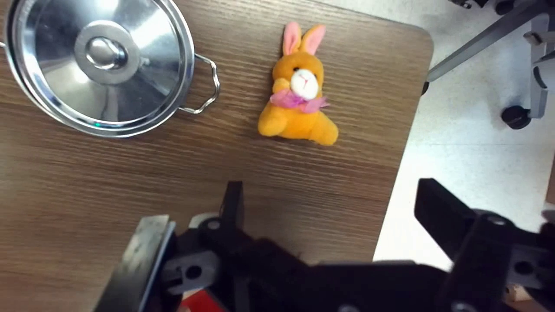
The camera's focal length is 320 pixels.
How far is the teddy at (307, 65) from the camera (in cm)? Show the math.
True size ≈ 8.2 cm
Edges: (296, 139), (314, 25)
Apparent size = √((314 − 296)² + (139 − 25)²) = 115 px
Distance = focal length × true size ÷ apparent size = 320 × 8.2 ÷ 115 = 22.8 cm
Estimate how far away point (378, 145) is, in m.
0.258
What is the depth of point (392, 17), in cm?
91.4
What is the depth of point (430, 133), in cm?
101.3
